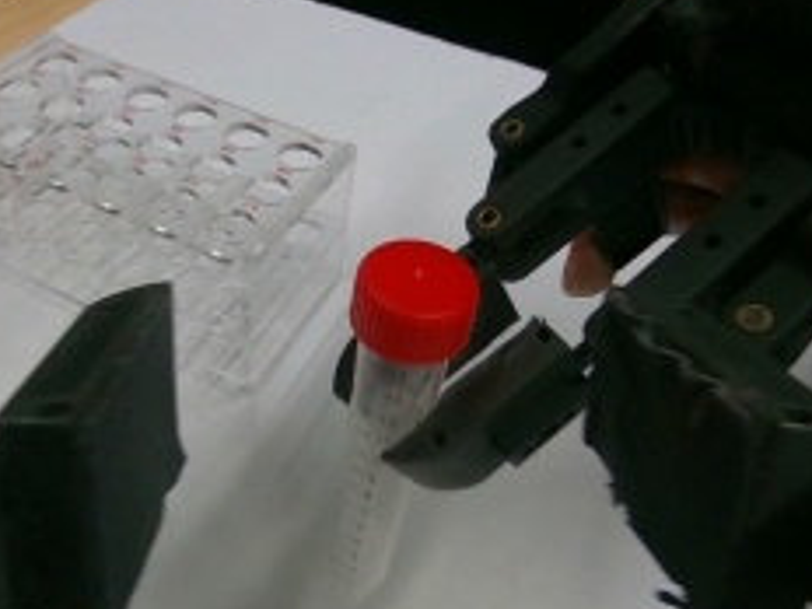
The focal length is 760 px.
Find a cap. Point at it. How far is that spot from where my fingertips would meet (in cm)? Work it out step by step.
Where the fingertips would meet: pixel (379, 366), depth ~ 11.4 cm
Cap: pixel (414, 302), depth ~ 12.4 cm
Forward = object depth - fingertip depth = 12.4 - 11.4 = 1.0 cm
Right of the fingertips ~ 0.7 cm
Down from the fingertips ~ -1.0 cm
Straight-line distance = sqrt(forward**2 + right**2 + down**2) = sqrt(1.0**2 + 0.7**2 + (-1.0)**2) = 1.6 cm
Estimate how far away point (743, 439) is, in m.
0.07
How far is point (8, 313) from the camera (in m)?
0.32
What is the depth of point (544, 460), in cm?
29.1
